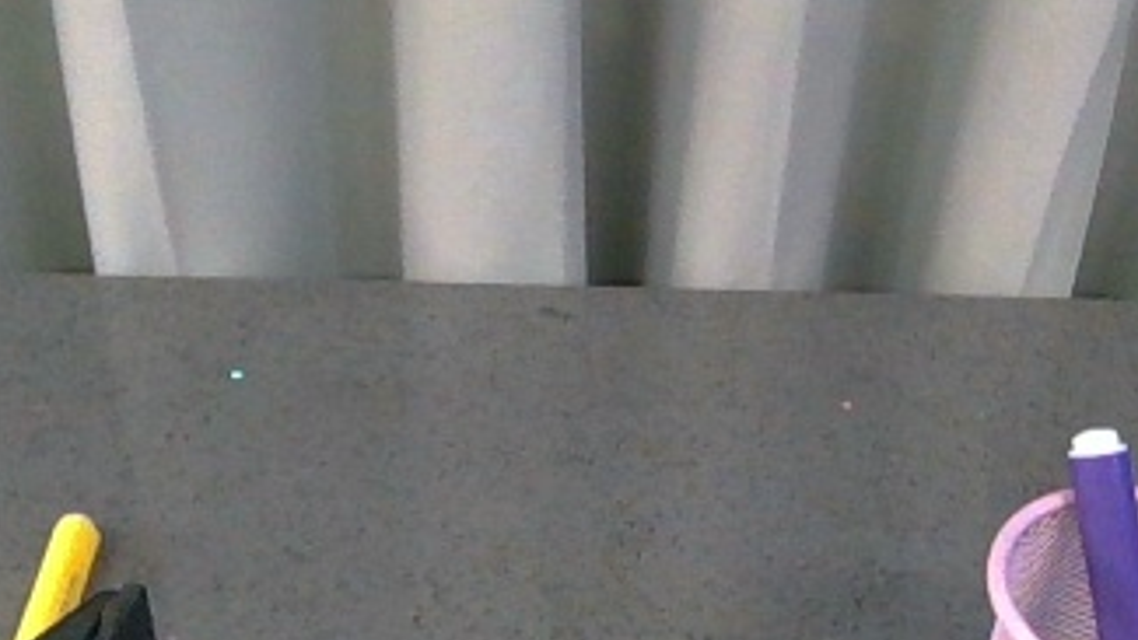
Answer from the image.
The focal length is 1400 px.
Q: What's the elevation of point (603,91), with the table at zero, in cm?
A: 8.9 cm
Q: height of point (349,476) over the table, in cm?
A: 0.0 cm
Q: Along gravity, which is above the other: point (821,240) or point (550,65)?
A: Point (550,65)
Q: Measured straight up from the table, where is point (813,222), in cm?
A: 3.3 cm
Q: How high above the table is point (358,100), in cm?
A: 7.9 cm
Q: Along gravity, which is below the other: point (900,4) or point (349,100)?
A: Point (349,100)
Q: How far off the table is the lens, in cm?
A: 31.8 cm
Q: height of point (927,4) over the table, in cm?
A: 13.1 cm
